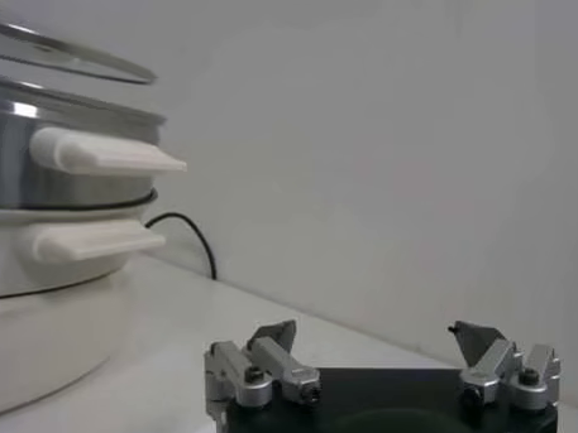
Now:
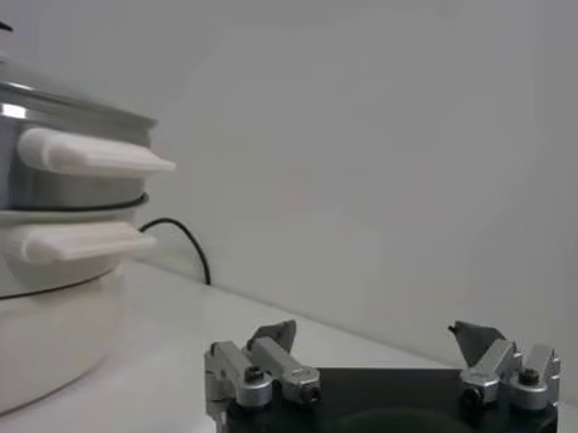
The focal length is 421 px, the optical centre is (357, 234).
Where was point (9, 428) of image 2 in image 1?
[19, 424]
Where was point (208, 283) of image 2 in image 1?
[213, 278]
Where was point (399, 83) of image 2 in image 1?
[408, 81]
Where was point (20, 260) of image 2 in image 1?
[31, 259]
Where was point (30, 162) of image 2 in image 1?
[42, 161]
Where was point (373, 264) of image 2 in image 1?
[379, 262]
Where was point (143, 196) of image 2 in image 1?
[152, 193]
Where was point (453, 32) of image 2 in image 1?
[464, 29]
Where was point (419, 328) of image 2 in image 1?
[423, 328]
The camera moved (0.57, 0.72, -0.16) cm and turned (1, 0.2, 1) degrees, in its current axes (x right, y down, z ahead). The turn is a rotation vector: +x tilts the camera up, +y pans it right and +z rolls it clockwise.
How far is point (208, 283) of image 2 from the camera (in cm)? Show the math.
Same point in image 1: (213, 278)
Lens distortion: small
Corrected for the turn = (213, 278) rotated by (-1, -0.2, -1) degrees = (212, 288)
Shift in y = 288 - 283 = 5 px, too small to triangulate
Depth by eye ~ 62.2 cm
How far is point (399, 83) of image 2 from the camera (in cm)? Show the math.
Same point in image 1: (408, 81)
Lens distortion: small
Corrected for the turn = (408, 81) rotated by (-1, -0.2, -1) degrees = (404, 88)
Shift in x = 404 - 399 = 5 px, too small to triangulate
Depth by eye ~ 53.2 cm
